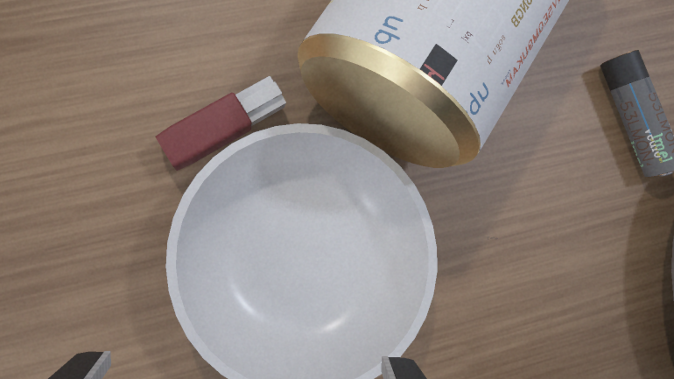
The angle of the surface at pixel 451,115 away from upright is 40°.
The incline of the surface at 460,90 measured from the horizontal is 23°.
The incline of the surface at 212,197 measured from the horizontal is 56°.
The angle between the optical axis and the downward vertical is 13°.
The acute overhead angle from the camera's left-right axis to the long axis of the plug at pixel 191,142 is 32°.
